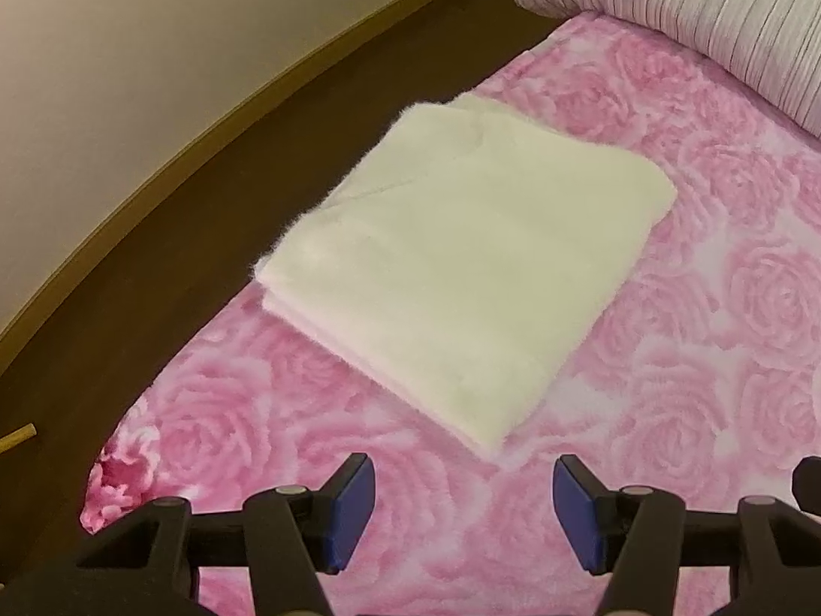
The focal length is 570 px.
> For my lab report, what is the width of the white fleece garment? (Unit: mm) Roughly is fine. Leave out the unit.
229
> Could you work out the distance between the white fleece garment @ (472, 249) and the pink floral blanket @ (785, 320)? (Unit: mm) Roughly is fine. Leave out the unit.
308
